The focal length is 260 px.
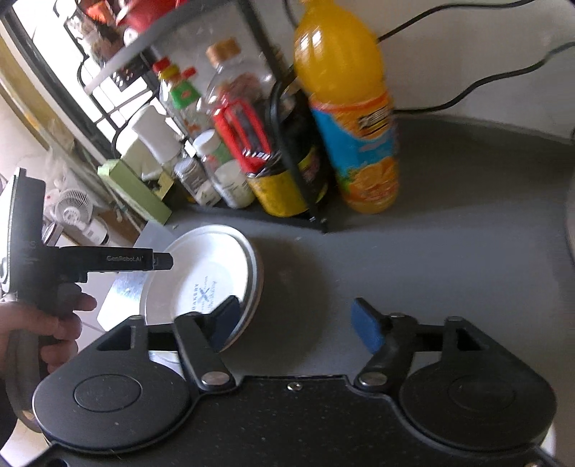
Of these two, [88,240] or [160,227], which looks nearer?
[160,227]

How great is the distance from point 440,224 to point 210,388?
1.108ft

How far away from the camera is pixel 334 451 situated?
0.118 feet

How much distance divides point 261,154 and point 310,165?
0.063 metres

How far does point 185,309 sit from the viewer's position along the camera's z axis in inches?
14.59

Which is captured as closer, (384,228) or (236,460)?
(236,460)

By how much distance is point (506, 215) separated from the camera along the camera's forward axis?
0.913ft

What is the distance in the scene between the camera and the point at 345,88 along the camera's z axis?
0.222m

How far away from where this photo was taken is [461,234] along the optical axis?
294 millimetres

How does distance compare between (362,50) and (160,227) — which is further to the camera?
(160,227)

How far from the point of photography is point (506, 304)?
22.7 centimetres

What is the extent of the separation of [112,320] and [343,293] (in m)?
0.454

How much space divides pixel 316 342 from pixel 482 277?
21.3 centimetres

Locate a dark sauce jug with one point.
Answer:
[287, 180]

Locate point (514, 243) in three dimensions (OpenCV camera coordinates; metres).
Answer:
(0.280, 0.009, 0.256)

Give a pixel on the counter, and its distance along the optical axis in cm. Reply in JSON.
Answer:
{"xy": [449, 259], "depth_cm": 28.5}

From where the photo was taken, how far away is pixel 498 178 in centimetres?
30.9

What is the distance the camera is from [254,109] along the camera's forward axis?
0.278m

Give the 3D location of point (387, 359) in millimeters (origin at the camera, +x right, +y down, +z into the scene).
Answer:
(25, 33, 64)
